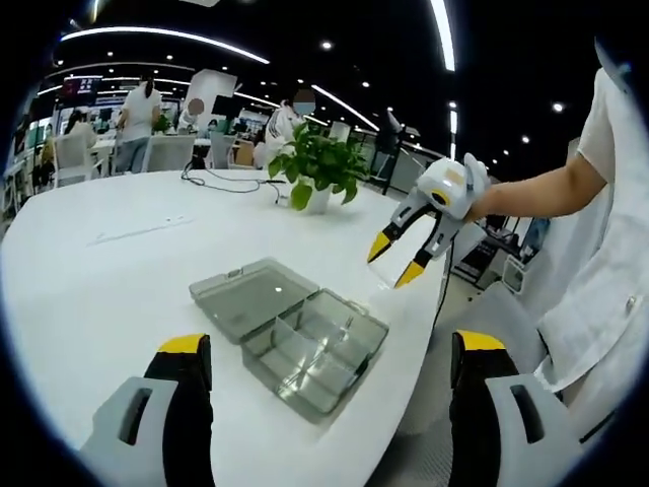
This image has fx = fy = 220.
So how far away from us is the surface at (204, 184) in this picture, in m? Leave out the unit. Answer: 0.734
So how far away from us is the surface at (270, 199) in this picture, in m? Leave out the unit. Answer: 0.783
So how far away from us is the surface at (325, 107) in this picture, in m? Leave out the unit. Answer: 4.758
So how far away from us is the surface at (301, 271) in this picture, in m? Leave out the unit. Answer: 0.418
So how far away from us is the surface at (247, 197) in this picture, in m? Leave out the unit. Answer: 0.727
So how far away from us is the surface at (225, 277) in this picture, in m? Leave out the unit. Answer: 0.287
